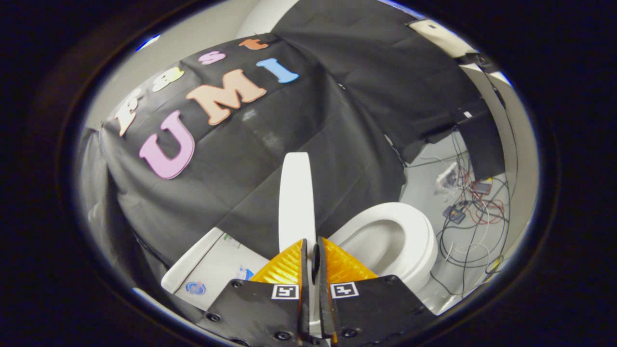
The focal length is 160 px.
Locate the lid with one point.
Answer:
(295, 197)

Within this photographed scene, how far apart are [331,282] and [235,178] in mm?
620

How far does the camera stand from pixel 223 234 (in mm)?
427

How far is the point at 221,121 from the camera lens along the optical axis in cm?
56.6

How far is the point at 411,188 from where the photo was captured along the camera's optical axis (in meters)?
0.839

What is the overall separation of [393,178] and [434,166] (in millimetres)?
300

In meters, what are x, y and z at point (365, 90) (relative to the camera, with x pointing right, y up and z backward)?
(0.342, 0.669, -0.828)

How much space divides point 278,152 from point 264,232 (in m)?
0.403

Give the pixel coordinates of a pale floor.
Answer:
(462,241)

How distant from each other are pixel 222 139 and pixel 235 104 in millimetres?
200

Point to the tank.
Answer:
(212, 270)

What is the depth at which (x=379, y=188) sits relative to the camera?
0.868 m

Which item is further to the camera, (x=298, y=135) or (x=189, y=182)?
(x=298, y=135)

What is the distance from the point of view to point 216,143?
0.565 meters

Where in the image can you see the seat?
(419, 231)

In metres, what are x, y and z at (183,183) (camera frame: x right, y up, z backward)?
(-0.540, -0.018, -0.498)

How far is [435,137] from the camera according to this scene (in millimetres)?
798

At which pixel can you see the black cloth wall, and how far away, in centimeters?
[289,125], 71.0 centimeters

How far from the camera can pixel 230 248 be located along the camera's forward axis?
1.306 ft

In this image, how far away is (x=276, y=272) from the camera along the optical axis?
0.084 meters

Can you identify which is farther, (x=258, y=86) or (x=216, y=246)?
(x=258, y=86)

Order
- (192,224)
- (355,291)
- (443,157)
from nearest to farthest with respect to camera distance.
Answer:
(355,291) < (192,224) < (443,157)

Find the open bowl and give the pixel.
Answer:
(381, 241)
